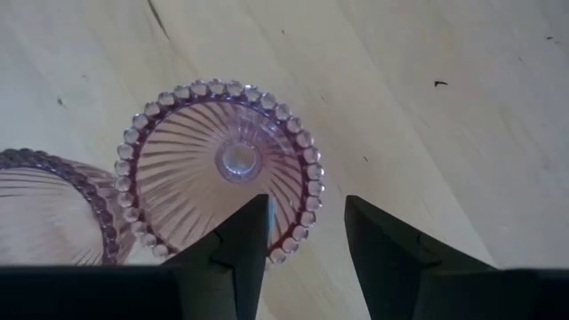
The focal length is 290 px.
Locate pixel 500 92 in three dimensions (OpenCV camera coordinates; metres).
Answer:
(0.128, -0.040, 0.169)

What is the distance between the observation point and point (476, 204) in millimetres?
177

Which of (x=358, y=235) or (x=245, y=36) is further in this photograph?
(x=245, y=36)

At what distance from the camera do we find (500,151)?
0.566 ft

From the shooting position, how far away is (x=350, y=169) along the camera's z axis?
0.181 metres

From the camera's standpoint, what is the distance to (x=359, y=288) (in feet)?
0.616

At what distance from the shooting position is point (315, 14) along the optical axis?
6.83 inches

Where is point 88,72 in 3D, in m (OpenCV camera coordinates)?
(-0.129, -0.058, 0.189)

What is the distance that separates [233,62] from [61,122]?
125 millimetres

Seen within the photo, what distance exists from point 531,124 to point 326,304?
0.548ft

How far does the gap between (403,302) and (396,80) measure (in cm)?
14.0

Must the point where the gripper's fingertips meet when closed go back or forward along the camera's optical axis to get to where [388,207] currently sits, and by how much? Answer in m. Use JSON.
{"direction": "forward", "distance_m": 0.072}

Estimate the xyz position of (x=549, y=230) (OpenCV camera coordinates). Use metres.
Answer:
(0.162, 0.043, 0.175)

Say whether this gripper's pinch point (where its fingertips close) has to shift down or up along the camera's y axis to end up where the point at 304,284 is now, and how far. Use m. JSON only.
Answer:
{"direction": "down", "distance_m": 0.063}

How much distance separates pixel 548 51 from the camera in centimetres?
16.5

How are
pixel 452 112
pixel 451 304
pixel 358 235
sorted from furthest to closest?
pixel 452 112
pixel 358 235
pixel 451 304

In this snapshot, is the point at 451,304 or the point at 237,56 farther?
the point at 237,56

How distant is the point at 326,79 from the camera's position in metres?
0.177

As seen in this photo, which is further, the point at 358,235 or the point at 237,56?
the point at 237,56

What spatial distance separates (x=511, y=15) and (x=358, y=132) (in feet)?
0.356

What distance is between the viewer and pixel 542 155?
0.171 metres

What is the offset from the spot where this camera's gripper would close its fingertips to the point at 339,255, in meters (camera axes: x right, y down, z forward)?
(0.025, 0.043, 0.078)

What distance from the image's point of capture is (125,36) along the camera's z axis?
0.184m

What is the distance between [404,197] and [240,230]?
136 millimetres

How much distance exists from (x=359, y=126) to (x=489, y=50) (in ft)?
0.283

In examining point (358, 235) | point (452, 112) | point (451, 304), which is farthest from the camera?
point (452, 112)

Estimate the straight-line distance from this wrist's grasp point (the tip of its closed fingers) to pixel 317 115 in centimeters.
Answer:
8.5
